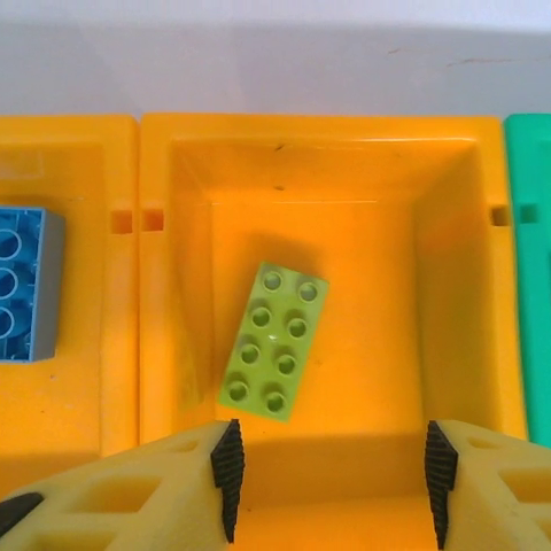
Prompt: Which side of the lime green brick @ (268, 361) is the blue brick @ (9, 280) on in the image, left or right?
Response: left

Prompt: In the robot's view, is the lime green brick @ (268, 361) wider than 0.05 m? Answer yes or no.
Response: no

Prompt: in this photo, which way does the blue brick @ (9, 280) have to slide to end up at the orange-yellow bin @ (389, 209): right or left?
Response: right

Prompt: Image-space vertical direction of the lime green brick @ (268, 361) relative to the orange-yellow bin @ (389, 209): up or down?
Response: down

